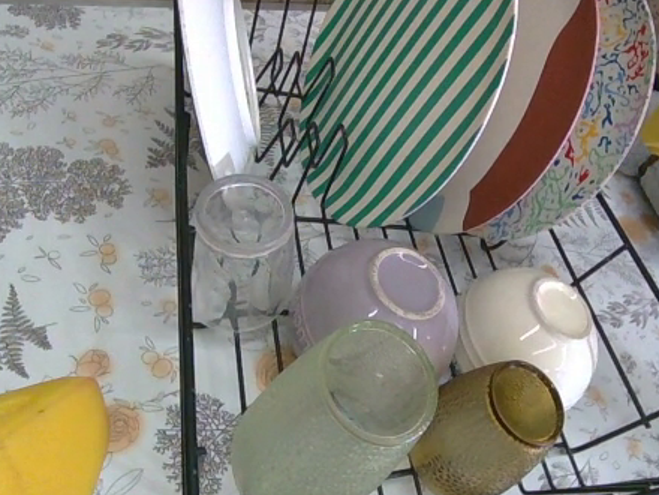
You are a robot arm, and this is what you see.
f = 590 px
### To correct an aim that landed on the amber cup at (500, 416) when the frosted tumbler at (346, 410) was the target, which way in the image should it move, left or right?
left

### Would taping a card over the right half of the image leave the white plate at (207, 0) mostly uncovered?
yes

